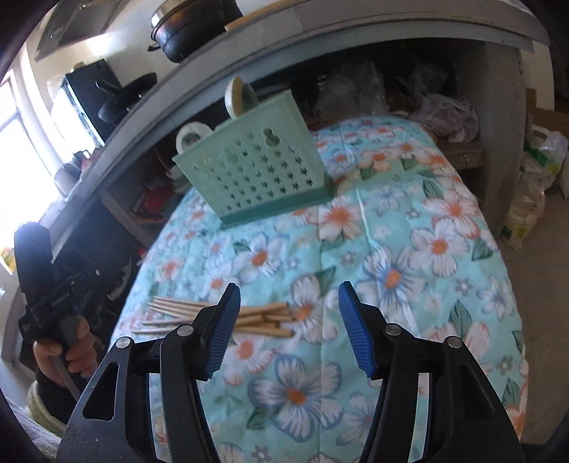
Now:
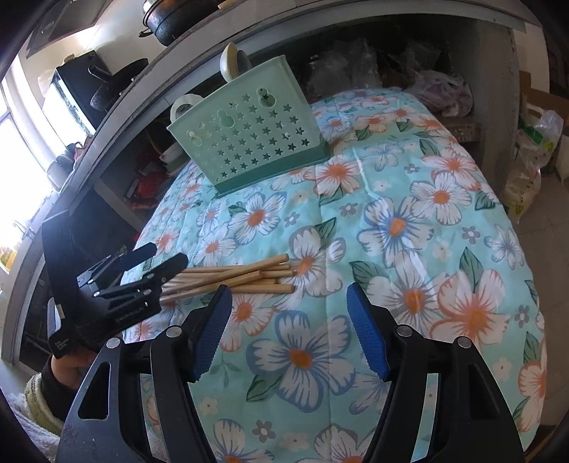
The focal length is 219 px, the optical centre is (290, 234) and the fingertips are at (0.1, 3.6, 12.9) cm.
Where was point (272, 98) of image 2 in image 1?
[277, 138]
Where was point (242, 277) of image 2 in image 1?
[245, 319]
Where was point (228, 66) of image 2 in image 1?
[233, 101]
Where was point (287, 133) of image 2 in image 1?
[291, 172]
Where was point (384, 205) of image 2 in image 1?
[383, 255]
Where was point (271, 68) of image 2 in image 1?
[276, 107]
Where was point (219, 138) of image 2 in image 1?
[225, 173]
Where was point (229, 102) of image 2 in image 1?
[234, 140]
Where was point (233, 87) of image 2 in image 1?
[238, 124]
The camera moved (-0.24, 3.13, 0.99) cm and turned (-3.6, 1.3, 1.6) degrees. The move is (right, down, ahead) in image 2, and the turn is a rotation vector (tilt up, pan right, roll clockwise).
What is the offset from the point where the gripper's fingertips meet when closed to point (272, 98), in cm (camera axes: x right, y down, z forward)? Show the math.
Match in image 1: (277, 138)
Lens distortion: too large to triangulate
Depth by eye ≈ 20.9 cm
Right of the camera ≈ -2.0 cm
Down from the camera ≈ -15.1 cm
Offset = (right, down, depth) − fingertips = (-2.0, -15.1, 20.9) − (0.1, 3.6, 12.9) = (-2.1, -18.7, 8.0) cm
Between the fingers? no
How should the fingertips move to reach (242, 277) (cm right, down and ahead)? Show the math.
Match in image 1: (245, 319)
Lens distortion: too large to triangulate
Depth by eye ≈ 18.8 cm
Right of the camera ≈ -4.3 cm
Down from the camera ≈ 3.9 cm
Offset = (right, down, depth) − fingertips = (-4.3, 3.9, 18.8) − (0.1, 3.6, 12.9) = (-4.4, 0.3, 5.9) cm
Between the fingers? no
